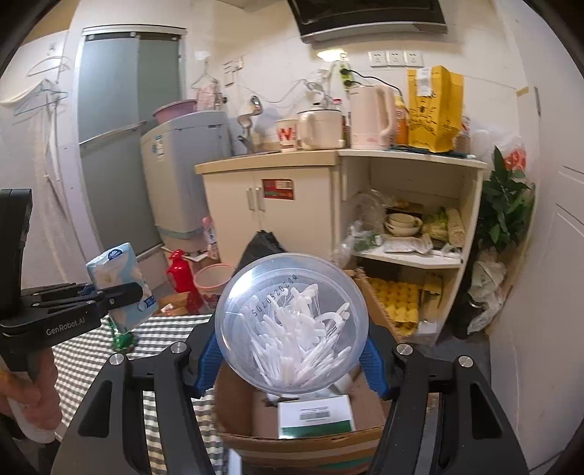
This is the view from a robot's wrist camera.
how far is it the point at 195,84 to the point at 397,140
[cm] roughly 153.6 centimeters
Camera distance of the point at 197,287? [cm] roughly 106.6 centimeters
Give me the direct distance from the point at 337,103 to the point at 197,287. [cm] roughly 108.0 centimeters
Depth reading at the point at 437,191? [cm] roughly 85.7 centimeters
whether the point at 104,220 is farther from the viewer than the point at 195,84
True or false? false
